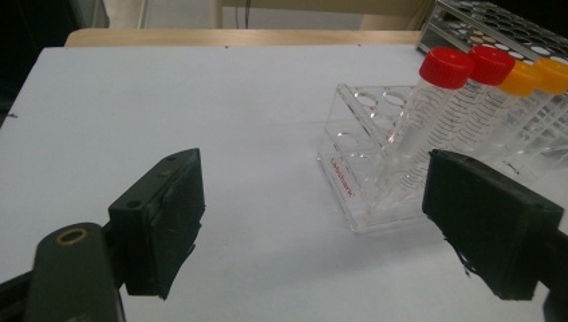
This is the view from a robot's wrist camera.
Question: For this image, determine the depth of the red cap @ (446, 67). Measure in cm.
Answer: ~12.7 cm

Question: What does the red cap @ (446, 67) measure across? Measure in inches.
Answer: ~0.8 in

